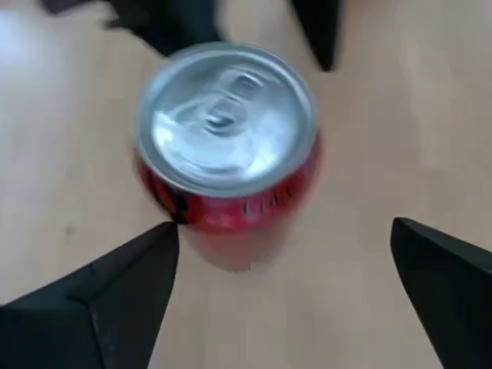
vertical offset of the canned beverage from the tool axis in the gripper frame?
That's 3.0 cm up, gripper frame.
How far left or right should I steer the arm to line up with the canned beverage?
1.8 cm left to line up with the canned beverage.
